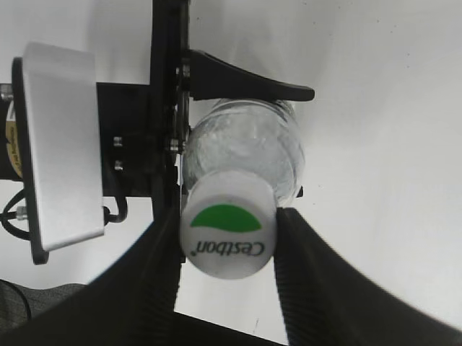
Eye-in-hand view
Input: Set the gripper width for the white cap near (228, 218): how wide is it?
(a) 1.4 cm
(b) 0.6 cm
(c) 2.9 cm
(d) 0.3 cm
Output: c
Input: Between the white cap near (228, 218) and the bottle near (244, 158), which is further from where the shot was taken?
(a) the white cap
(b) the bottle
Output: b
